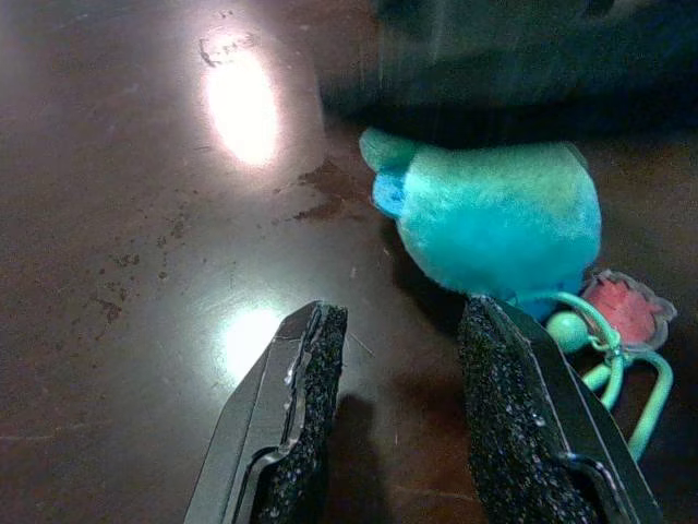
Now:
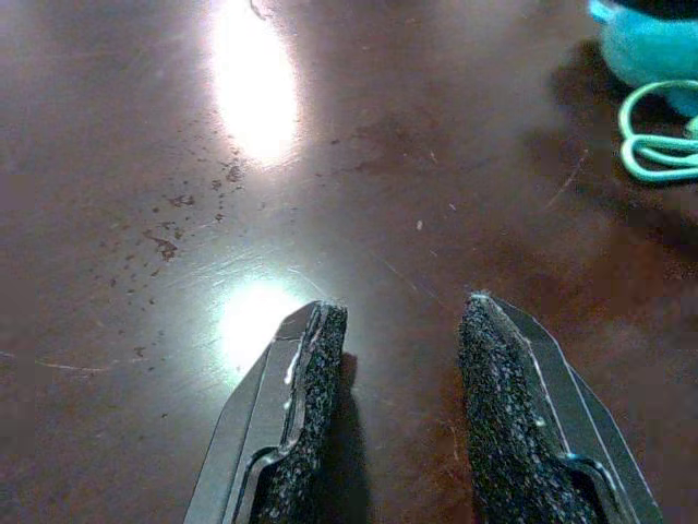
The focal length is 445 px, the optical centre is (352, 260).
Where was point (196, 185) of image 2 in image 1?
[142, 243]
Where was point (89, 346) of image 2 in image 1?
[34, 414]
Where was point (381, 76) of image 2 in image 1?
[324, 121]
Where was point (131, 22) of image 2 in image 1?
[86, 75]
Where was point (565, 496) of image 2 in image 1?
on the gripper
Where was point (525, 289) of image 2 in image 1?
[451, 331]
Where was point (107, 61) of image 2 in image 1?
[61, 118]
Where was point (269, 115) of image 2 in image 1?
[215, 167]
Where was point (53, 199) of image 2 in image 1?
[3, 265]
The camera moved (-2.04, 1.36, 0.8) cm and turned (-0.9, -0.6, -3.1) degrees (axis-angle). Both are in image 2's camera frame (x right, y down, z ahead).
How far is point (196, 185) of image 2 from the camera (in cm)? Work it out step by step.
In image 1: (142, 243)
Lens distortion: small
With the camera's turn undone = (142, 243) rotated by (0.9, 0.6, 3.1) degrees = (149, 225)
Parallax in x = 149 - 196 = -47 px
Pixels from centre = 149 - 352 = -203 px
Depth = (focal length * move right - pixels from centre * move ahead) / parallax = (445 * (-2.04) - (-203) * 0.8) / (-47) = (-907.8 - (-162.4)) / (-47) = -745.4 / (-47) = 15.9 cm
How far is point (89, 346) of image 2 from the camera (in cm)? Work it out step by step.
In image 1: (34, 414)
Lens distortion: small
With the camera's turn undone = (34, 414) rotated by (0.9, 0.6, 3.1) degrees = (35, 388)
Parallax in x = 35 - 89 = -54 px
Pixels from centre = 35 - 352 = -317 px
Depth = (focal length * move right - pixels from centre * move ahead) / parallax = (445 * (-2.04) - (-317) * 0.8) / (-54) = (-907.8 - (-253.6)) / (-54) = -654.2 / (-54) = 12.1 cm
